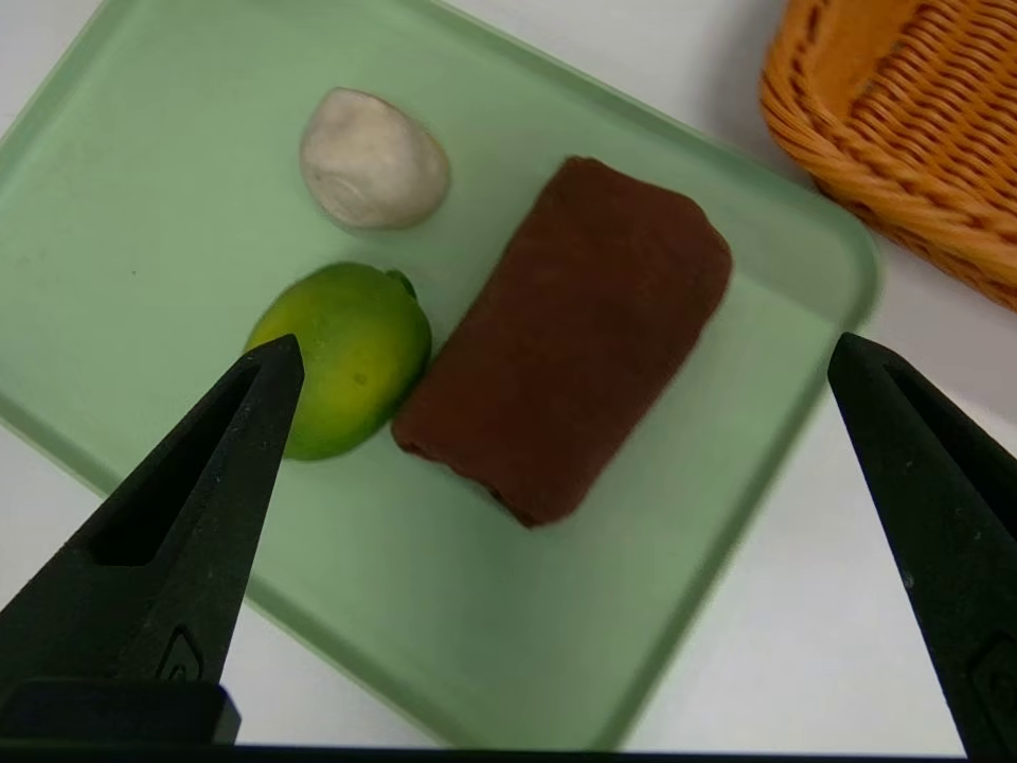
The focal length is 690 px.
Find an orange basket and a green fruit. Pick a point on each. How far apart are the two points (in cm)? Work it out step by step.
Orange basket: pixel (971, 114), depth ≈ 28.6 cm
Green fruit: pixel (351, 314), depth ≈ 24.3 cm
Difference in the image plane ≈ 26.6 cm
Depth difference = 28.6 − 24.3 = 4.3 cm
Straight-line distance = √(difference in the image plane² + depth difference²) = √(26.6² + 4.3²) = 26.9 cm
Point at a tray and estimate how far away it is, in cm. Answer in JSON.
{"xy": [134, 226], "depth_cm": 32.4}
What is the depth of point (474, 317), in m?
0.260
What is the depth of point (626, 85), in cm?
31.9
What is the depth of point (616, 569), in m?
0.279
